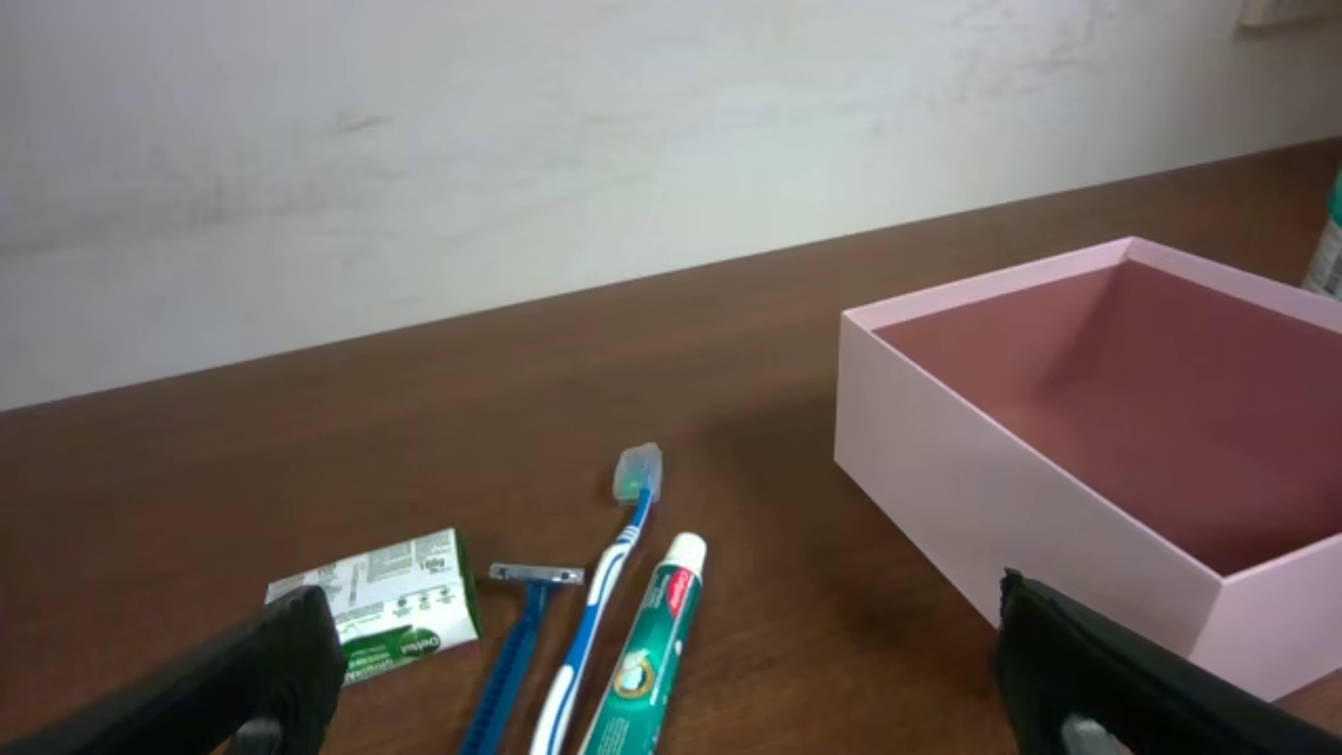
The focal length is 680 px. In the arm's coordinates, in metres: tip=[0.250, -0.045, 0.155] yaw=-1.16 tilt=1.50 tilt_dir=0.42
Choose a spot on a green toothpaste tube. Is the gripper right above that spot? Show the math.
Green toothpaste tube: at (625, 724)
Spot straight below the gripper: below the image
Error right in the image: about -0.030 m
Error up in the image: about 0.083 m
Image right, in the arm's axes = (cos(yaw), sin(yaw)) = (cos(-1.16), sin(-1.16)) = (0.399, -0.917)
Image up, in the arm's axes = (-sin(yaw), cos(yaw)) = (0.917, 0.399)
Move = error right * image right + error up * image up = -0.030 * (0.399, -0.917) + 0.083 * (0.917, 0.399) = (0.064, 0.061) m
Goal = tip + move = (0.250, -0.045) + (0.064, 0.061) = (0.314, 0.016) m
Length of the move = sqrt(0.064^2 + 0.061^2) = 0.088 m
Lined up (within 0.02 m)? 0.088 >= 0.02, so no
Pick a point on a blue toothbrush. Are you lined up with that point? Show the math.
Blue toothbrush: at (640, 460)
Spot straight below the gripper: below the image
Error right in the image: about -0.031 m
Error up in the image: about 0.240 m
Image right, in the arm's axes = (cos(yaw), sin(yaw)) = (cos(-1.16), sin(-1.16)) = (0.399, -0.917)
Image up, in the arm's axes = (-sin(yaw), cos(yaw)) = (0.917, 0.399)
Move = error right * image right + error up * image up = -0.031 * (0.399, -0.917) + 0.240 * (0.917, 0.399) = (0.208, 0.124) m
Goal = tip + move = (0.250, -0.045) + (0.208, 0.124) = (0.458, 0.079) m
Length of the move = sqrt(0.208^2 + 0.124^2) = 0.242 m
Lined up (within 0.02 m)? 0.242 >= 0.02, so no
